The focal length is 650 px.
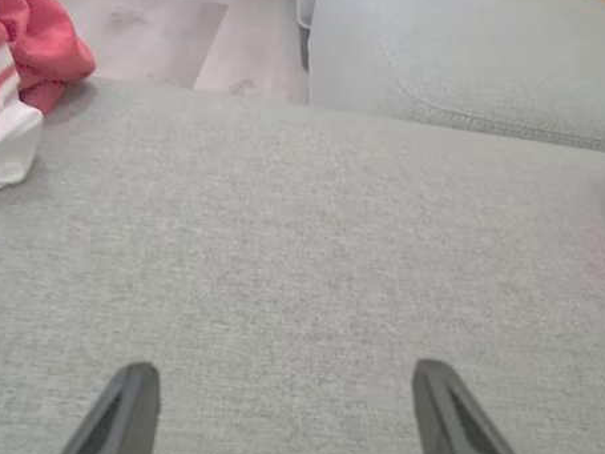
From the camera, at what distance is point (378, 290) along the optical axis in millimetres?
239

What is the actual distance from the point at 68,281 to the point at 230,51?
174.7 centimetres

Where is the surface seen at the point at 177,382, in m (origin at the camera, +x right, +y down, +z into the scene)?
(-0.037, 0.045, 0.185)

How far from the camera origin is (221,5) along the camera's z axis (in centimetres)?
234.3

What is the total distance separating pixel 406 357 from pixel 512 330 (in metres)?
0.047

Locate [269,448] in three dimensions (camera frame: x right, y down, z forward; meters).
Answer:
(-0.009, 0.060, 0.171)

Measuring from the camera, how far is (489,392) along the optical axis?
20.3 centimetres

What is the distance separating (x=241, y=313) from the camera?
216 mm

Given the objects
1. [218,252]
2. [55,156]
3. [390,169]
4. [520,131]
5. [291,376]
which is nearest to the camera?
[291,376]

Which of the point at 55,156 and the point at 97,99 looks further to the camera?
the point at 97,99

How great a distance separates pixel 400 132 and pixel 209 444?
274mm

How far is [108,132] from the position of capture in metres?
0.332

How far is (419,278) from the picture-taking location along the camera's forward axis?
0.251 meters

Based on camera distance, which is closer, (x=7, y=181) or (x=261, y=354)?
(x=261, y=354)

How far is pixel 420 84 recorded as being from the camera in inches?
26.43

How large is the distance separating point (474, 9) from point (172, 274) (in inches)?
30.83

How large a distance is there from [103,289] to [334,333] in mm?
79

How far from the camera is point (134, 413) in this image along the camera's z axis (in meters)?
0.089

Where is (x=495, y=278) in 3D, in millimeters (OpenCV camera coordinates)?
(76, 21, 259)

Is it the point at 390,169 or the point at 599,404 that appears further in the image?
the point at 390,169

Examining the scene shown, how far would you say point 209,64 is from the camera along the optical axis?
5.728 ft

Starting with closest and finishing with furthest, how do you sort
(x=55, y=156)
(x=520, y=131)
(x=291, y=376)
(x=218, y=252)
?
(x=291, y=376), (x=218, y=252), (x=55, y=156), (x=520, y=131)

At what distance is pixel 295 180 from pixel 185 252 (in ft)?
0.275
